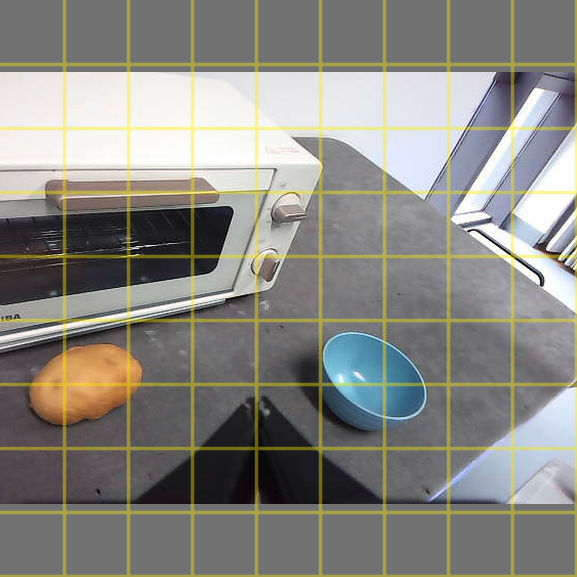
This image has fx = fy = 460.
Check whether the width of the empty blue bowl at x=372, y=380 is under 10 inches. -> Yep
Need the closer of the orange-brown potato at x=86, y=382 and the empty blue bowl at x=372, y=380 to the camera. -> The orange-brown potato
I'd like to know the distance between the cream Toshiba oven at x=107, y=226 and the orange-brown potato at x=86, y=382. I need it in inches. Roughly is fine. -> Approx. 5 inches
